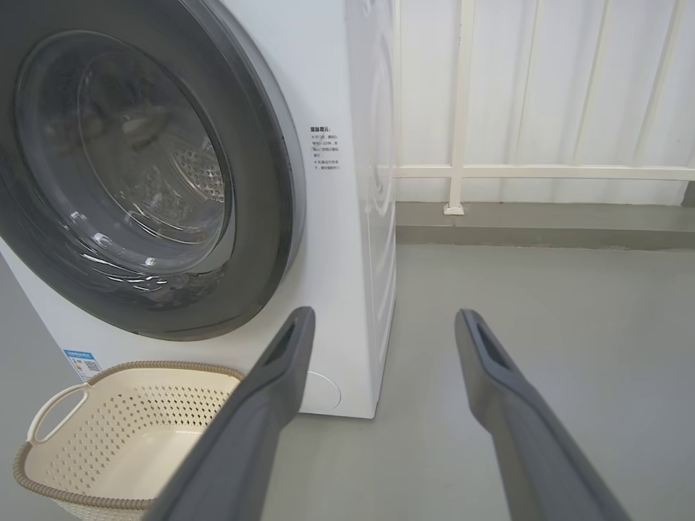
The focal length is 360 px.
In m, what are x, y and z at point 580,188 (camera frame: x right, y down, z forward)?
(0.784, -0.242, 1.114)

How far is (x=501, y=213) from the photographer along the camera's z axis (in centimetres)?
113.1

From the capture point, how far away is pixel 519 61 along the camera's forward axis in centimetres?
96.5

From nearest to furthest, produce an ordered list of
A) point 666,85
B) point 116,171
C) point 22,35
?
point 22,35 < point 116,171 < point 666,85

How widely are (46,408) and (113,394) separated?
9.2 cm

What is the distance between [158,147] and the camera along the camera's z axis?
0.447 metres

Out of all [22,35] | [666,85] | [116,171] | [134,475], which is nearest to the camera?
[22,35]

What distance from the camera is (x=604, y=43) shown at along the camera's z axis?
0.900 m

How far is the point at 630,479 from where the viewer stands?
1.478 ft

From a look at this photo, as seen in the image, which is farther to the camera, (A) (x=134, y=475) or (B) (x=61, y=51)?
(A) (x=134, y=475)

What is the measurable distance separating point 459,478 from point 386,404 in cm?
16.7

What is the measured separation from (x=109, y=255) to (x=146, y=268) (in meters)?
0.059

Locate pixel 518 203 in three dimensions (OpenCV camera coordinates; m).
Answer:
(0.597, -0.197, 1.179)

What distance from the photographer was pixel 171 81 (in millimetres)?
371

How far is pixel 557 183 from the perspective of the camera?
112.3 centimetres

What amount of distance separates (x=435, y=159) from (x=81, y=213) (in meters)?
0.945

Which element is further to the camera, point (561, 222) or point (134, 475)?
point (561, 222)

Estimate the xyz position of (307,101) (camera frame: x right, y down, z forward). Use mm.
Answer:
(-40, -165, 368)

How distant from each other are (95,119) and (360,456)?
1.939 ft

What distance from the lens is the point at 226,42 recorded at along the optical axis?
0.323 metres

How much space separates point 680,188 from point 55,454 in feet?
5.525

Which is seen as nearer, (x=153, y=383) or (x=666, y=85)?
(x=153, y=383)

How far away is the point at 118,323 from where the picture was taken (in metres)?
0.533
